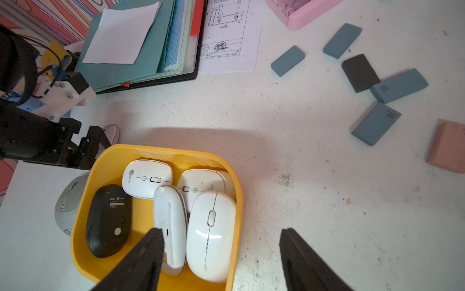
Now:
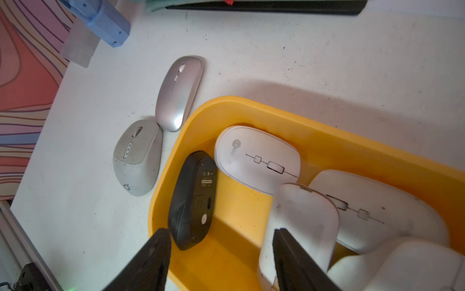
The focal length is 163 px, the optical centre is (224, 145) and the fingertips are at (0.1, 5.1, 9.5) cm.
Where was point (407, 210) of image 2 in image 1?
[211, 179]
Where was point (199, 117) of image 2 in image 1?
[102, 162]
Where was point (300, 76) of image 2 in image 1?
[172, 119]
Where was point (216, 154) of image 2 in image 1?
[123, 183]
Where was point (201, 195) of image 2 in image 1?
[111, 214]
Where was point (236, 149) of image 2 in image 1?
[131, 176]
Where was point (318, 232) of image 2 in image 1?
[169, 208]
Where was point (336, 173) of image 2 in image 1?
[188, 172]
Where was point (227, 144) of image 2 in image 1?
[126, 174]
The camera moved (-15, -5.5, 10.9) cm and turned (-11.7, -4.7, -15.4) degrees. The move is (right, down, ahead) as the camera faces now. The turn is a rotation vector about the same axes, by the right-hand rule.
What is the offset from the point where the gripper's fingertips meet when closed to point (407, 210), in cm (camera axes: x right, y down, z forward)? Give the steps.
Same point in image 1: (211, 179)
Lens distortion: small
With the camera's turn undone = (211, 179) rotated by (11.7, 4.7, 15.4) degrees = (220, 143)
Disparity in x = 220 − 407 = -187 px
Pixels from centre = 220 − 224 = -4 px
Depth = (focal length × move right − pixels from centre × move ahead) / disparity = (163 × (-15) − (-4) × 10.9) / (-187) = (-2445 − (-43.6)) / (-187) = -2401.4 / (-187) = 12.8 cm
Right of the camera ≈ 14.4 cm
Down from the camera ≈ 4.8 cm
From the fingertips = (right, down, depth) − fingertips = (14.4, 4.8, 12.8) − (0.1, 5.1, 9.5) = (14.3, -0.3, 3.3) cm
If I closed now, would that point be between the fingertips? no
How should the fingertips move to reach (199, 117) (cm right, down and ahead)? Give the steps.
Same point in image 1: (102, 162)
Lens distortion: small
With the camera's turn undone = (102, 162) rotated by (11.7, 4.7, 15.4) degrees = (124, 99)
Disparity in x = 124 − 199 = -75 px
Pixels from centre = 124 − 224 = -100 px
Depth = (focal length × move right − pixels from centre × move ahead) / disparity = (163 × (-15) − (-100) × 10.9) / (-75) = (-2445 − (-1090)) / (-75) = -1355 / (-75) = 18.1 cm
Right of the camera ≈ -2.8 cm
Down from the camera ≈ -2.9 cm
From the fingertips = (right, down, depth) − fingertips = (-2.8, -2.9, 18.1) − (0.1, 5.1, 9.5) = (-2.9, -8.0, 8.6) cm
If I closed now, would that point be between the fingertips? no
